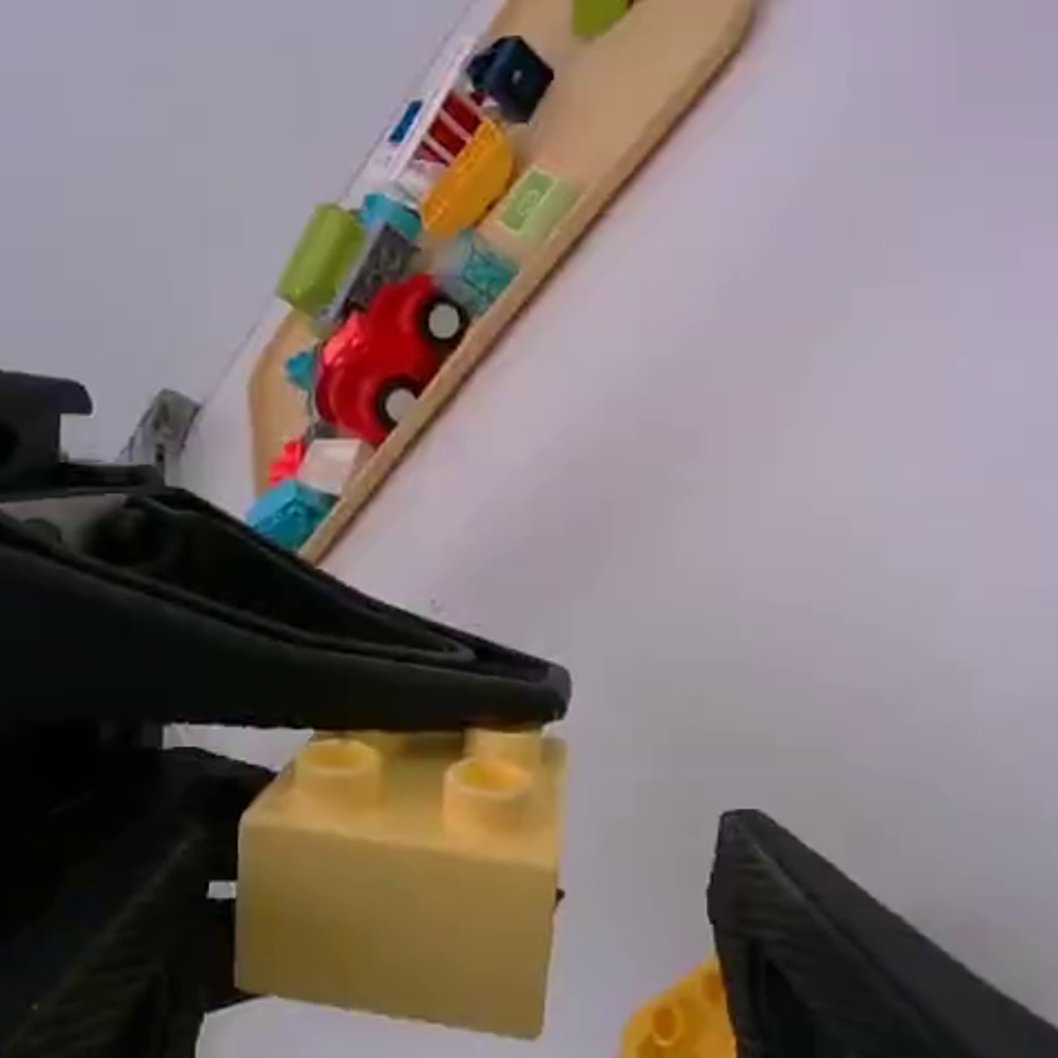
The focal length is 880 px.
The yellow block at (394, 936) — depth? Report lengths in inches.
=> Approx. 3.4 in
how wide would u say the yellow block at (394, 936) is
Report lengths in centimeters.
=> Approx. 3.2 cm
